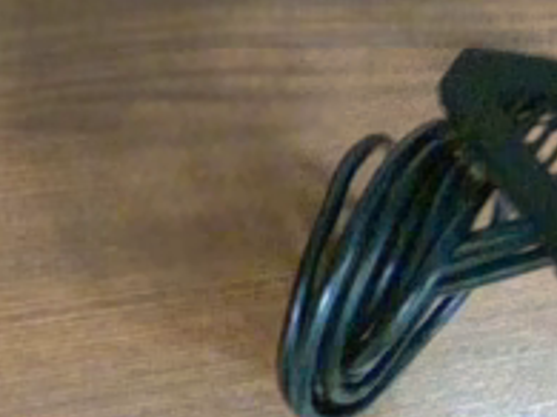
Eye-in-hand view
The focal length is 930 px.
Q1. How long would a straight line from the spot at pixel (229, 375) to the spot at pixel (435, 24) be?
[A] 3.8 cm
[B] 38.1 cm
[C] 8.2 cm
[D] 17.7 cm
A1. D

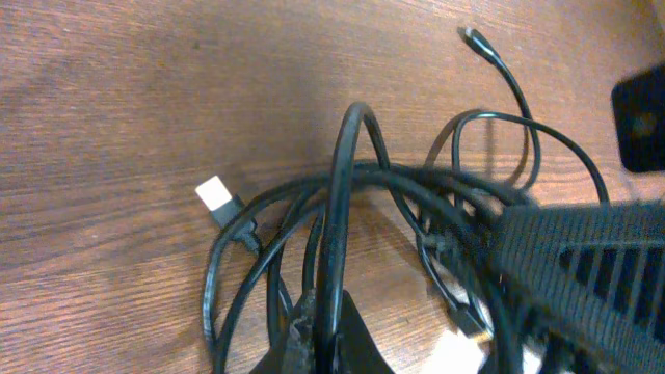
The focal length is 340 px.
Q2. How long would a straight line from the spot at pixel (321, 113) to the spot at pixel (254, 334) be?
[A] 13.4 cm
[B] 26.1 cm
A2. A

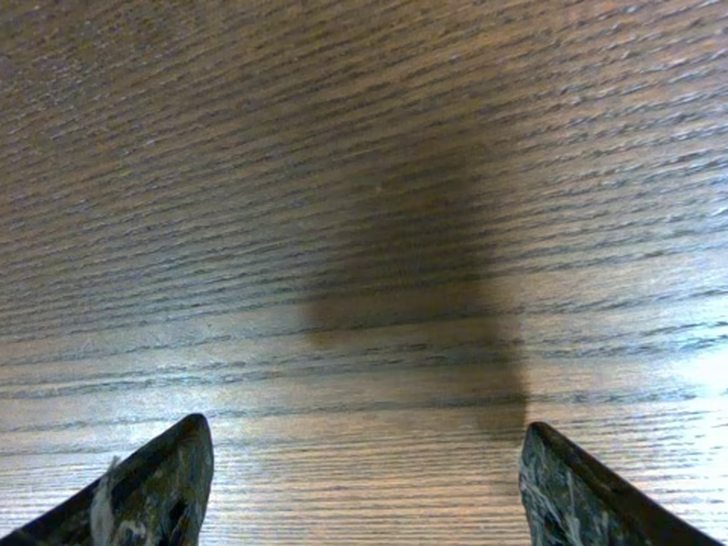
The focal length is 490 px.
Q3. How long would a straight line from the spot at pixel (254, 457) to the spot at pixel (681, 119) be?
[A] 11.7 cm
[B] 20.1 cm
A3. A

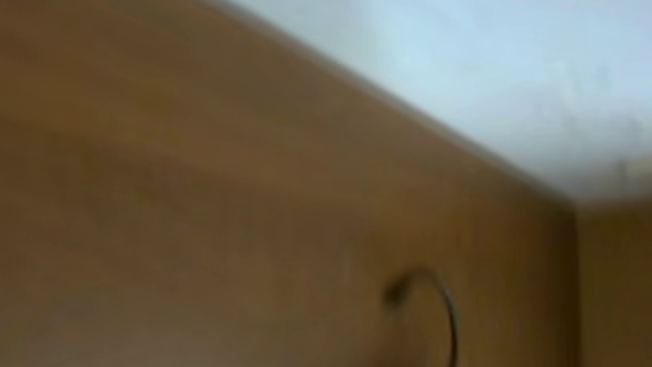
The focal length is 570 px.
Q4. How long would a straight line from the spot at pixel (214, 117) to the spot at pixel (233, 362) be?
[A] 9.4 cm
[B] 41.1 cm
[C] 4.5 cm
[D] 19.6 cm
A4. D

